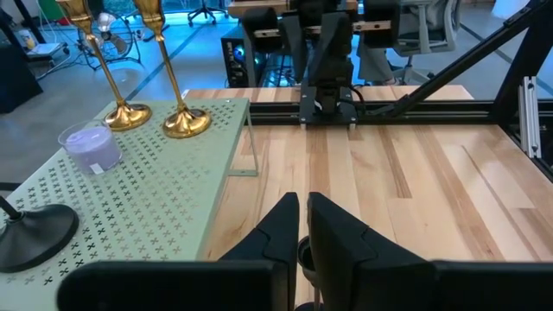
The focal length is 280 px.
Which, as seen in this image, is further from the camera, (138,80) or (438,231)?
(138,80)

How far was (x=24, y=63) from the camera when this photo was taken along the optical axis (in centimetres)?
310.4

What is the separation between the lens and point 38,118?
282.1cm

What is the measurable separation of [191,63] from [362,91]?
10.868 feet

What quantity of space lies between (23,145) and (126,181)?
2.98 meters

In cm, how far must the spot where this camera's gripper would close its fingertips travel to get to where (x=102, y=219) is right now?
24.9

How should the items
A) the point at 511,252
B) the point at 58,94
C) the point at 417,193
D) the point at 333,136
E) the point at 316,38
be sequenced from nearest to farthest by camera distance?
the point at 316,38 < the point at 511,252 < the point at 417,193 < the point at 333,136 < the point at 58,94

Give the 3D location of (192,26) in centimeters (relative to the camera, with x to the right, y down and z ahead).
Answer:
(-152.4, -234.2, 492.3)

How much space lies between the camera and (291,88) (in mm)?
797

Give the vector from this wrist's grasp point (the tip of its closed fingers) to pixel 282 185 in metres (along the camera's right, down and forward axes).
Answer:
(-0.003, 0.029, 0.399)

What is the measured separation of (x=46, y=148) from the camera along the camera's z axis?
2372mm

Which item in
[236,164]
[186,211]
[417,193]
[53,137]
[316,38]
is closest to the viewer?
[186,211]

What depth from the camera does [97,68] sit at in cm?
376.6

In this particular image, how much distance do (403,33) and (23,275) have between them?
240.6 cm

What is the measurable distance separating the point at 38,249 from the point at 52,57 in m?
5.00

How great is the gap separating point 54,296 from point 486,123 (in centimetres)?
76.0

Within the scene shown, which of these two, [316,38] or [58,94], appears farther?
[58,94]

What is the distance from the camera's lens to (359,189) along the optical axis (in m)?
0.49

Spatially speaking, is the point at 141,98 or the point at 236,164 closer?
the point at 236,164

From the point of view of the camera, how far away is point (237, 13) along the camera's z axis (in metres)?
1.69

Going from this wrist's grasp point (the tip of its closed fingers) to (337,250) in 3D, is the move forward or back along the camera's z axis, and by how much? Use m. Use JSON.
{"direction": "back", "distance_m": 0.039}

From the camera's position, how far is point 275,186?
50.8 centimetres

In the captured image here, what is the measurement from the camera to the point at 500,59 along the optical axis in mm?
2982

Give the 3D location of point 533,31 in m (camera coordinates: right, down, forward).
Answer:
(0.445, -0.222, 0.483)

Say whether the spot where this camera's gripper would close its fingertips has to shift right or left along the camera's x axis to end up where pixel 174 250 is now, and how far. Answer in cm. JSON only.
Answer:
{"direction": "left", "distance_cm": 9.9}

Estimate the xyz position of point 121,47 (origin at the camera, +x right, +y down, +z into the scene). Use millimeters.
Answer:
(-2100, -1481, 3710)

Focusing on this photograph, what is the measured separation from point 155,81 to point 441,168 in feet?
11.07
